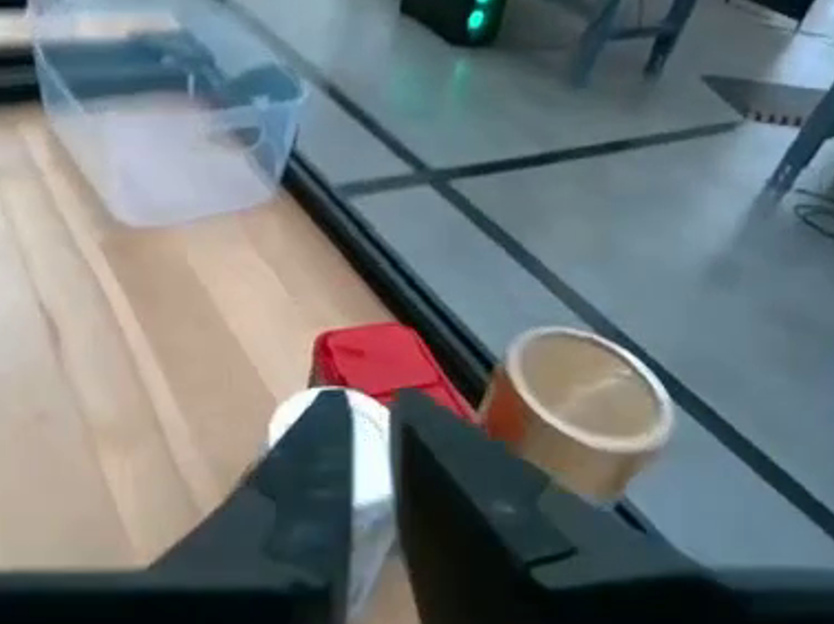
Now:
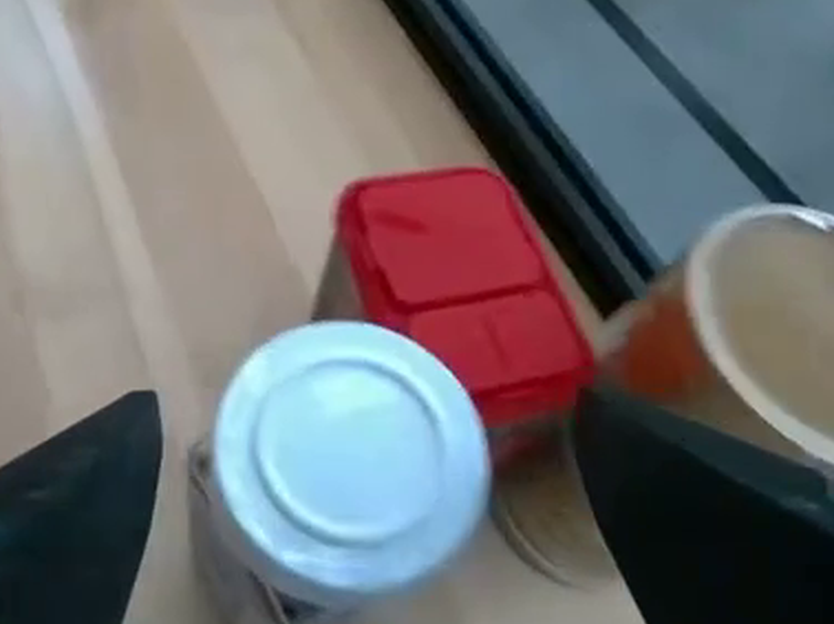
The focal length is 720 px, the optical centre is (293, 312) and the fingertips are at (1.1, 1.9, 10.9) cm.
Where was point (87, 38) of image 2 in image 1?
[121, 265]
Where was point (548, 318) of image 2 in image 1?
[443, 401]
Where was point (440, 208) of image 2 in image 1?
[375, 344]
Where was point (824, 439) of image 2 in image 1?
[585, 435]
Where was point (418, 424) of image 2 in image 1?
[375, 434]
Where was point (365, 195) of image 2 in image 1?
[330, 337]
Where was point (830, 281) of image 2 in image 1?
[584, 362]
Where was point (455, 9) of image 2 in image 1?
[373, 237]
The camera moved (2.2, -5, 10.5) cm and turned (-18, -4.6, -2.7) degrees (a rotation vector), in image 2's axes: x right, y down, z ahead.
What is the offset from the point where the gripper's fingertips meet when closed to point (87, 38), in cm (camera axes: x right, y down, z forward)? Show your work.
Same point in image 1: (121, 265)
Lens distortion: small
Corrected for the turn = (121, 265) rotated by (18, 4.6, 2.7) degrees = (179, 20)
Parallax in x = 179 - 87 = 92 px
Pixels from centre = 179 - 293 = -114 px
Depth = (focal length * move right - pixels from centre * move ahead) / parallax = (720 * 2.2 - (-114) * 10.5) / 92 = (1584 - (-1197)) / 92 = 2781 / 92 = 30.2 cm
Right of the camera = (x - centre x) * depth / focal length = (87 - 293) * 30.2 / 720 = -8.6 cm
Down from the camera = (y - centre y) * depth / focal length = (38 - 312) * 30.2 / 720 = -11.5 cm
Offset = (right, down, depth) - fingertips = (-8.6, -11.5, 30.2) - (1.1, 1.9, 10.9) = (-9.7, -13.4, 19.3) cm
Is that point where the fingertips would close? no
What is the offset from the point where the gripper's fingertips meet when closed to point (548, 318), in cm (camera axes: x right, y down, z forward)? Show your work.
Same point in image 1: (443, 401)
Lens distortion: small
Corrected for the turn = (443, 401) rotated by (18, 4.6, 2.7) degrees = (508, 181)
Parallax in y = 181 - 318 = -137 px
Pixels from centre = 181 - 312 = -131 px
Depth = (focal length * move down - pixels from centre * move ahead) / parallax = (720 * (-5) - (-131) * 10.5) / (-137) = (-3600 - (-1375.5)) / (-137) = -2224.5 / (-137) = 16.2 cm
Right of the camera = (x - centre x) * depth / focal length = (548 - 293) * 16.2 / 720 = 5.7 cm
Down from the camera = (y - centre y) * depth / focal length = (318 - 312) * 16.2 / 720 = 0.1 cm
Offset = (right, down, depth) - fingertips = (5.7, 0.1, 16.2) - (1.1, 1.9, 10.9) = (4.6, -1.8, 5.3) cm
Is that point where the fingertips would close? no
